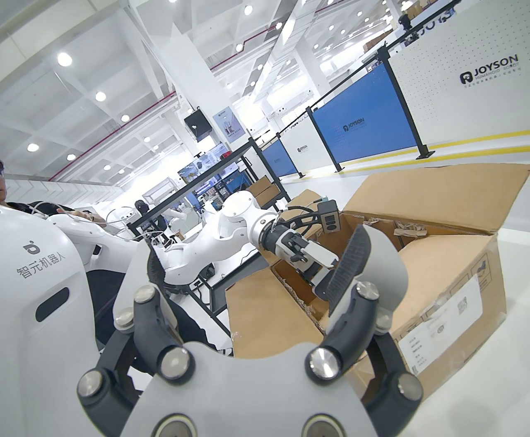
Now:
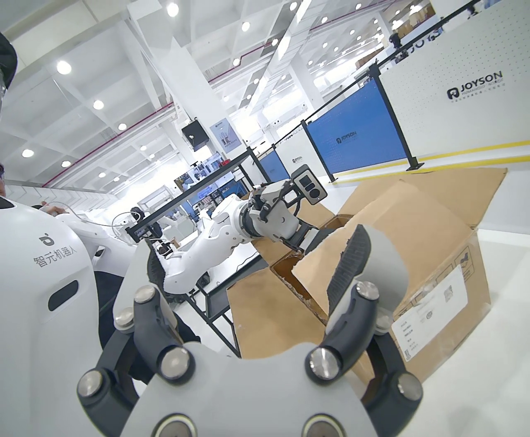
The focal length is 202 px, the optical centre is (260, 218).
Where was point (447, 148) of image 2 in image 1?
[460, 136]
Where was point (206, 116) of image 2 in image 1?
[209, 105]
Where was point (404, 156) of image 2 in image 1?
[414, 144]
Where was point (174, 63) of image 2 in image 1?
[175, 51]
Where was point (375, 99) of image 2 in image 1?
[384, 84]
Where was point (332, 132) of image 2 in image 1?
[339, 119]
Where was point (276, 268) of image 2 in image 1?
[277, 268]
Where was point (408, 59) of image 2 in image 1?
[418, 41]
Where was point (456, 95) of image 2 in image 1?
[469, 79]
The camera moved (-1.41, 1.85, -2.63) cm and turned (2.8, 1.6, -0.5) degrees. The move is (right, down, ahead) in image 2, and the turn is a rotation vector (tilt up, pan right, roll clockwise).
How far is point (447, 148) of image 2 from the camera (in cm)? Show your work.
In image 1: (460, 136)
Lens distortion: too large to triangulate
Estimated depth ≈ 181.9 cm
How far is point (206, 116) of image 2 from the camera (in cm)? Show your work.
In image 1: (209, 105)
Lens distortion: small
Corrected for the turn = (209, 105) rotated by (-2.8, -1.6, 0.5) degrees = (205, 116)
Disparity in x = 205 - 206 = -1 px, too small to triangulate
Estimated depth ≈ 388.7 cm
